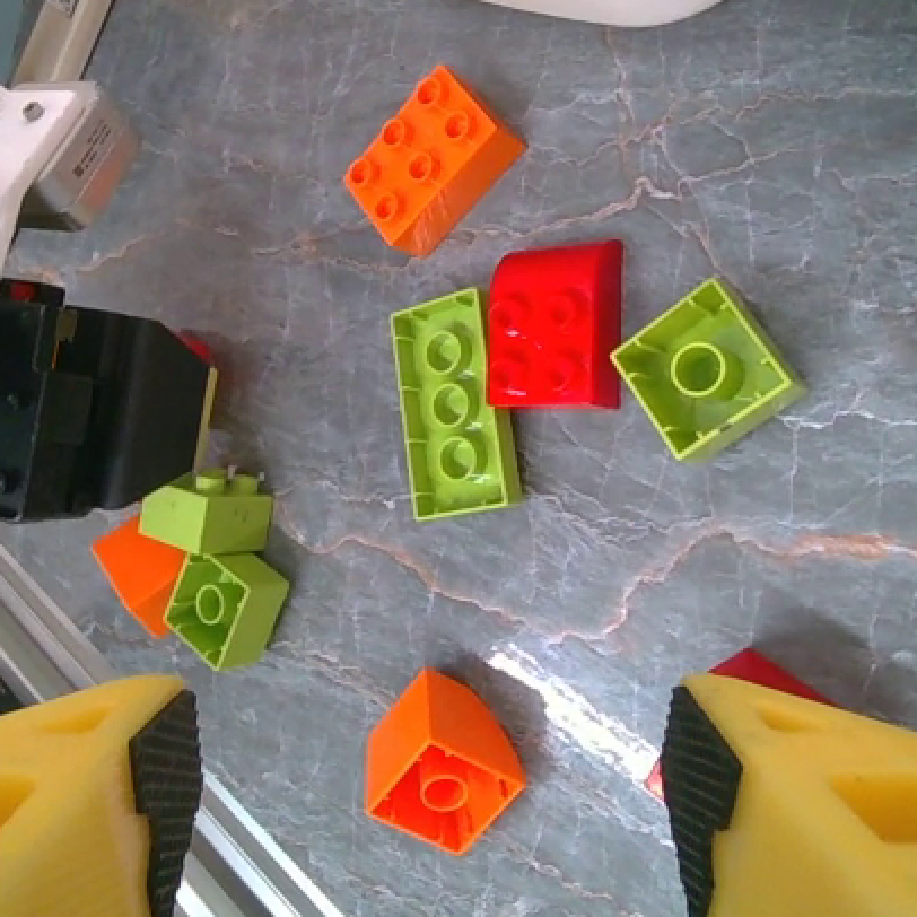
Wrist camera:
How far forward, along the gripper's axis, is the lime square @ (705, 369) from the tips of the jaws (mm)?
Estimated 123 mm.

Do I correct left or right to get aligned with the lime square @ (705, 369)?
That's right.

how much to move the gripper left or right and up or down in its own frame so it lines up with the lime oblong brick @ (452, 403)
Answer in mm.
Move 7 mm right and 48 mm down.

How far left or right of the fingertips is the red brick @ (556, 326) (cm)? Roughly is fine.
3 cm right, approximately.

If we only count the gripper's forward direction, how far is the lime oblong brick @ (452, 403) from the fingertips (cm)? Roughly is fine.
Roughly 17 cm.

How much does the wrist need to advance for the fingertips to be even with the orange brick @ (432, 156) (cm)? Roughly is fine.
Approximately 19 cm.

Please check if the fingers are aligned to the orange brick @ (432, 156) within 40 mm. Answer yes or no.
Yes.

